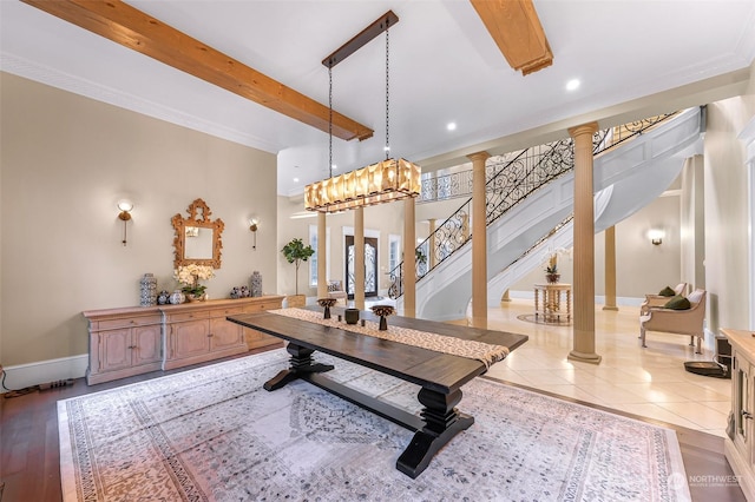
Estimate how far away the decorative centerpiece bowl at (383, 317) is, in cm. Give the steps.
Edges: (382, 304), (382, 331)
Real span ≈ 23.4 cm
Apparent span = 331 − 304 = 27 px
Focal length ≈ 310 px
Depth = focal length × real span ÷ apparent span = 310 × 23.4 ÷ 27 = 268.7 cm
